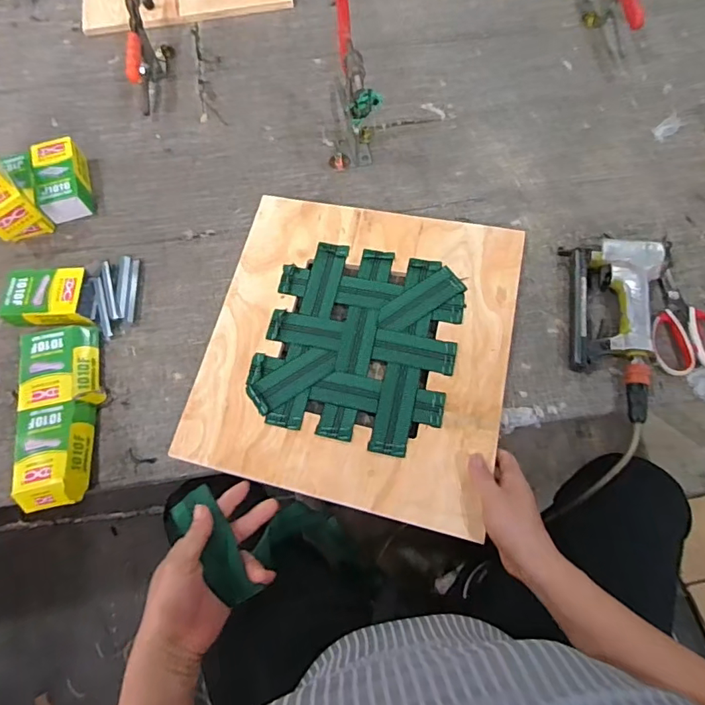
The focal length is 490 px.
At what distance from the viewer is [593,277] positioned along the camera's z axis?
0.70 meters

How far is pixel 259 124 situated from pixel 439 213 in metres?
0.35

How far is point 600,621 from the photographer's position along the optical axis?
46.4 centimetres

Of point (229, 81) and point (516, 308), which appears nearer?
point (516, 308)

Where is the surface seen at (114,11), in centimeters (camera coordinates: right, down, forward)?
(-46.0, -65.8, 95.1)

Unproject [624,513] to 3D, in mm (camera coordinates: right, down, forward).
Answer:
(345, 204, 624)

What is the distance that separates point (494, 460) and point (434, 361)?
0.15 metres

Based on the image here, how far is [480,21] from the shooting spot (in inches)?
36.19

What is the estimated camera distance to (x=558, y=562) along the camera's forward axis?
0.50m

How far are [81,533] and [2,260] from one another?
637mm

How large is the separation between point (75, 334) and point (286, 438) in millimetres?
339

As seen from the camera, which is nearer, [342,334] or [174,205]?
[342,334]

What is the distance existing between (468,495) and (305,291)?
1.154 feet

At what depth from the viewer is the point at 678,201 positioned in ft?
2.45

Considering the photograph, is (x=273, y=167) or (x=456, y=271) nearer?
(x=456, y=271)

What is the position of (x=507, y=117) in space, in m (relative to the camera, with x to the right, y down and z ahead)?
(0.259, -0.392, 0.822)

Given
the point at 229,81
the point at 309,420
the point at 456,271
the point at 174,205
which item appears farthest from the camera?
the point at 229,81

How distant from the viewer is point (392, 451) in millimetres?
617

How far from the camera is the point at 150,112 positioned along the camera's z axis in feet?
2.81

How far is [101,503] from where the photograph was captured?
1.13 meters

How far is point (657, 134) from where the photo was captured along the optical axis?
797 mm

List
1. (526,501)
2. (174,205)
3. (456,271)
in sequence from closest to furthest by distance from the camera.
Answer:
1. (526,501)
2. (456,271)
3. (174,205)

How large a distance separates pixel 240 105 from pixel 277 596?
0.80m
